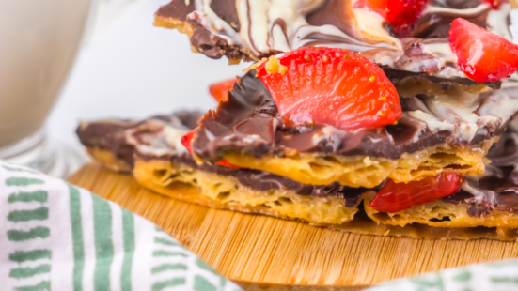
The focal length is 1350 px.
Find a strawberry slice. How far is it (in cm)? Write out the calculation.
Location: (329, 88)
Opposite edges: (256, 71), (400, 107)
Apparent span = √((400 − 256)² + (107 − 71)²) = 148 px
Real span ≈ 3.0 cm
Depth = focal length × real span / apparent span = 1350 × 3.0 / 148 = 27.4 cm
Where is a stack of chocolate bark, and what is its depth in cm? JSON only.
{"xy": [368, 93], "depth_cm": 27.5}
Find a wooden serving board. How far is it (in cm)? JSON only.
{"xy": [310, 247], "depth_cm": 28.6}
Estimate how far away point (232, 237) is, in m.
0.29
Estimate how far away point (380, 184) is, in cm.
28.7
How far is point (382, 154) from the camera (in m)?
0.28
